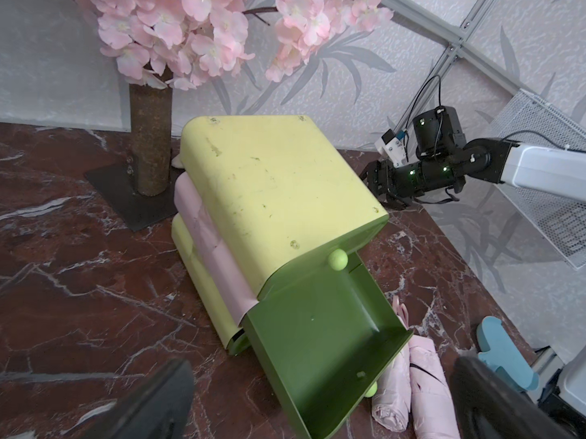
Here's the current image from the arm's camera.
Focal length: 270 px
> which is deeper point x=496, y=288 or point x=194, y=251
point x=496, y=288
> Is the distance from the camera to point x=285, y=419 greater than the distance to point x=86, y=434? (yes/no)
yes
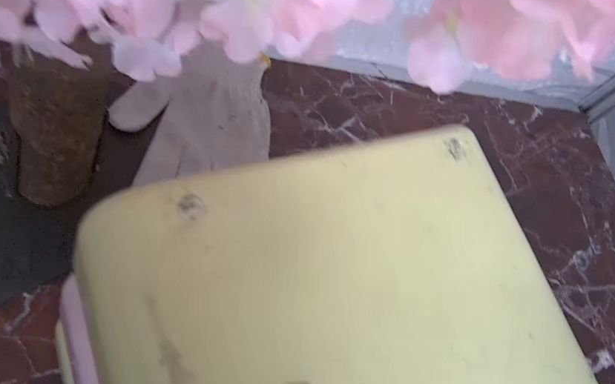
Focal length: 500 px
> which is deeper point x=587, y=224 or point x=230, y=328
point x=587, y=224
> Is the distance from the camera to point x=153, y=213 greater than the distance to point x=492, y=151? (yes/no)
no
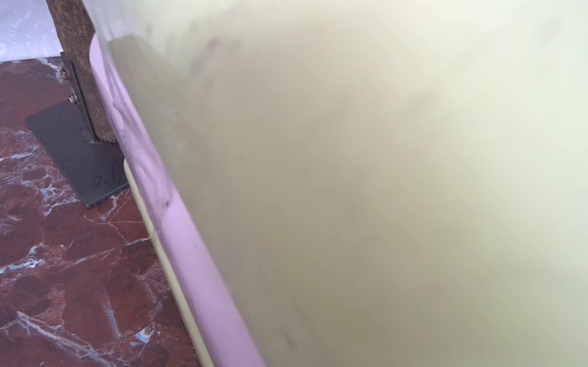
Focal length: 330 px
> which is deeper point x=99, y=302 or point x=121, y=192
point x=121, y=192
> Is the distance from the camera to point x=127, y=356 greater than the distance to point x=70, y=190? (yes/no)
no
